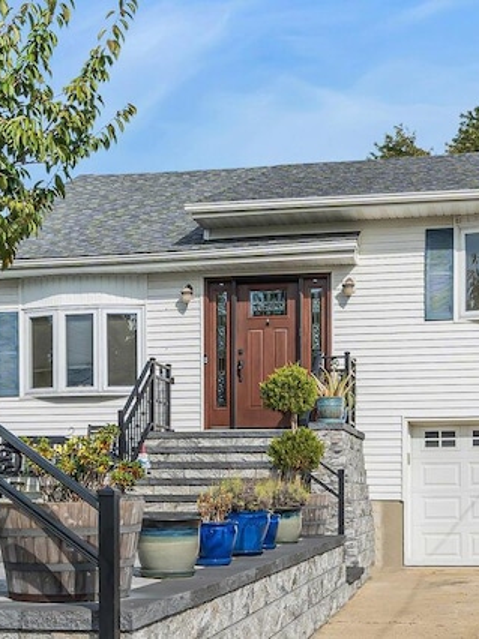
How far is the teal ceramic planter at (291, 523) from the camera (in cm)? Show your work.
Edges: (291, 507), (287, 543)
Actual size ~ 33.3 cm
Size in pixels = sqrt((291 - 287)**2 + (543 - 507)**2) = 36 px
Focal length ~ 1080 px
Distance = focal length * actual size / size in pixels = 1080 * 33.3 / 36 = 999.0 cm
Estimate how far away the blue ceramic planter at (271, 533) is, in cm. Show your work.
Edges: (275, 512), (269, 550)
Actual size ~ 32.5 cm
Size in pixels = sqrt((275 - 269)**2 + (550 - 512)**2) = 38 px
Distance = focal length * actual size / size in pixels = 1080 * 32.5 / 38 = 923.7 cm
